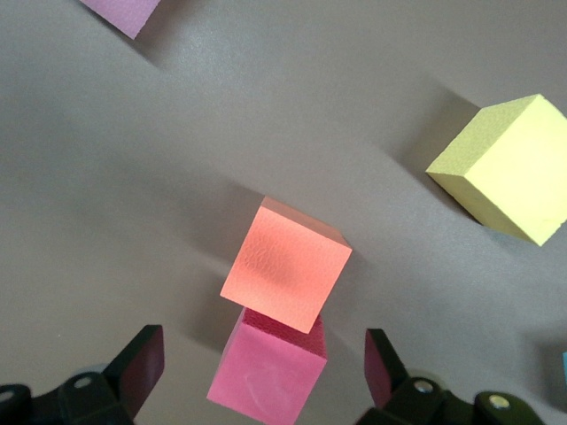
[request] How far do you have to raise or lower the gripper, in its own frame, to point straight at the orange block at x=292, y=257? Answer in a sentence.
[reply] It's 3.5 centimeters up.
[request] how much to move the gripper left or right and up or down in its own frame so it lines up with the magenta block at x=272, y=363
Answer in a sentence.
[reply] Go 0.2 centimeters right and 3.5 centimeters down.
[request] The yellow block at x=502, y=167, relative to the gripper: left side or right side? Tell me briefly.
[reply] Hmm, right.
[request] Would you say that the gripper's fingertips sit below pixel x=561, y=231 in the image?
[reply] Yes.
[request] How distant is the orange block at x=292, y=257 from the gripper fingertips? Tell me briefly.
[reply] 5.6 centimeters from the fingertips.
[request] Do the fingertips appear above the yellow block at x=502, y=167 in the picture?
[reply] No.
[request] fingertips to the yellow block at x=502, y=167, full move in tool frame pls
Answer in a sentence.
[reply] Shift 13.3 centimeters right, 8.7 centimeters up and 3.7 centimeters forward.
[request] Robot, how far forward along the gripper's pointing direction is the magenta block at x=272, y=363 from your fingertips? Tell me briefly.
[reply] 4.9 centimeters from the fingertips.
